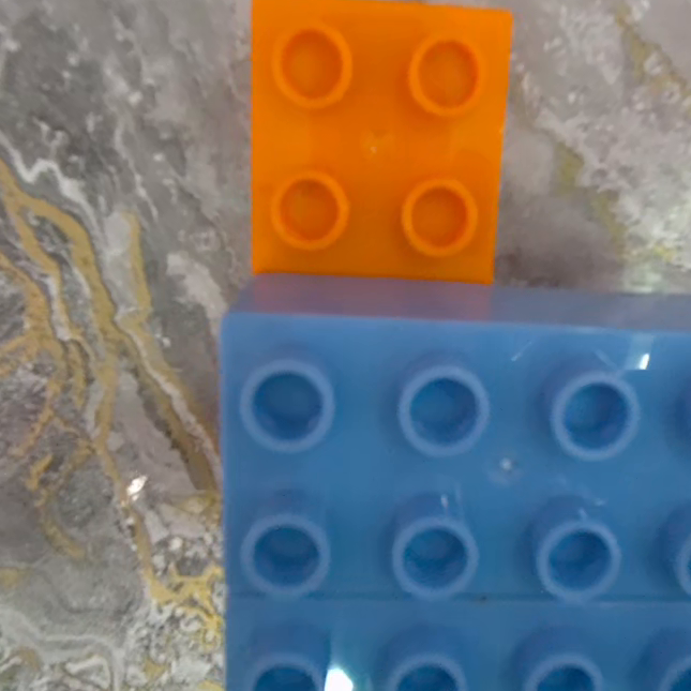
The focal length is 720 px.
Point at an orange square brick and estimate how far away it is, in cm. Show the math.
Location: (381, 136)
Edge pixels: (252, 131), (503, 142)
Size in pixels = √((503 − 252)² + (142 − 131)²) = 251 px
Real size ≈ 3.1 cm
Depth = focal length × real size / size in pixels = 720 × 3.1 / 251 = 8.9 cm
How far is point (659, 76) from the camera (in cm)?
11.0
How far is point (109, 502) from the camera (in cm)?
12.0
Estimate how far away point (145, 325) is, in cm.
11.3
